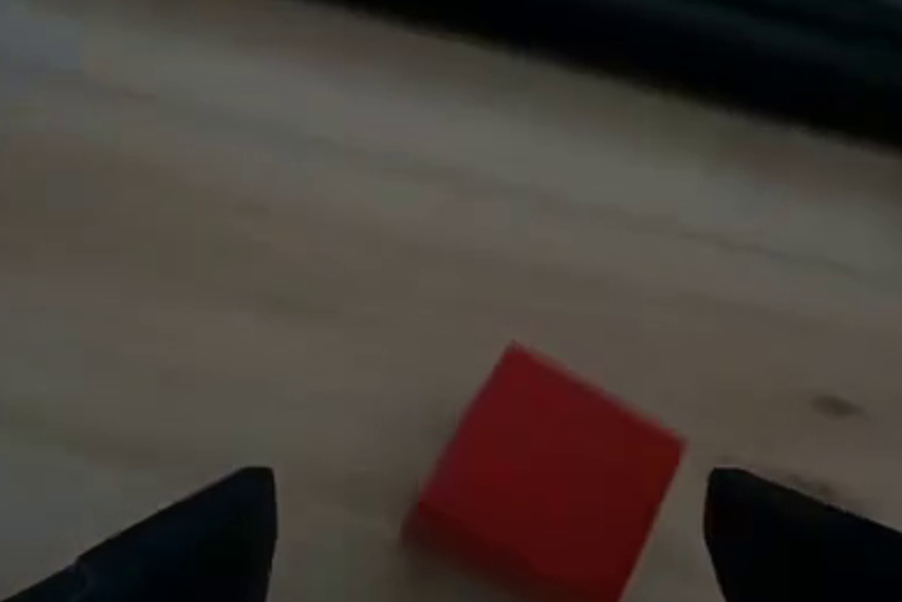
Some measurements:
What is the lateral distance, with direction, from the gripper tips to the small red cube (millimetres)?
right: 7 millimetres
